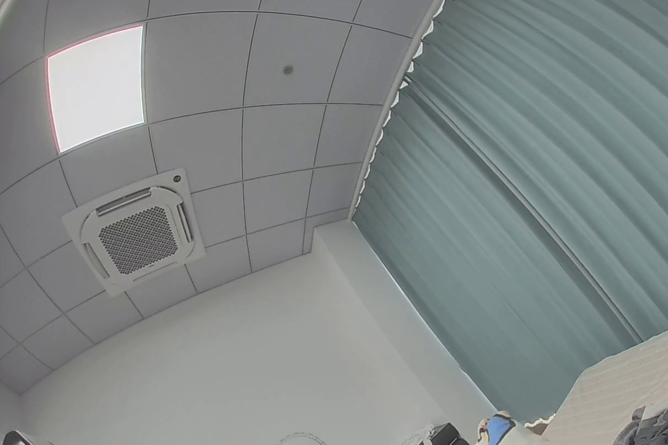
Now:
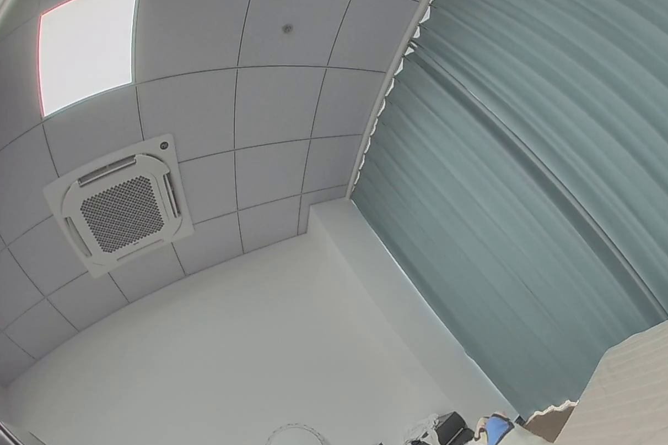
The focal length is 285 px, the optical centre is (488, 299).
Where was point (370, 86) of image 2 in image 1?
[368, 118]
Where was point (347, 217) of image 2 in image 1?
[349, 238]
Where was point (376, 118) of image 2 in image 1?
[375, 147]
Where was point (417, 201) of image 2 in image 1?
[413, 227]
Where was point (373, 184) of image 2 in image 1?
[373, 209]
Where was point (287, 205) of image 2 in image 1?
[293, 228]
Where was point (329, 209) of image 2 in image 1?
[332, 231]
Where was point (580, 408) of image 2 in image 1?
[552, 425]
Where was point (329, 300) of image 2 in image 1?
[332, 318]
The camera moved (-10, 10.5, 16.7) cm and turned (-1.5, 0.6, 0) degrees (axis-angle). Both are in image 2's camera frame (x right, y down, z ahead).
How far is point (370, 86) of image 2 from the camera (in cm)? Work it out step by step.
Same point in image 1: (368, 118)
Lens distortion: too large to triangulate
Depth by eye: about 182.7 cm
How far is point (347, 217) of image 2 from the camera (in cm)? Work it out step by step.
Same point in image 1: (349, 238)
Lens distortion: too large to triangulate
Depth by eye: about 267.7 cm
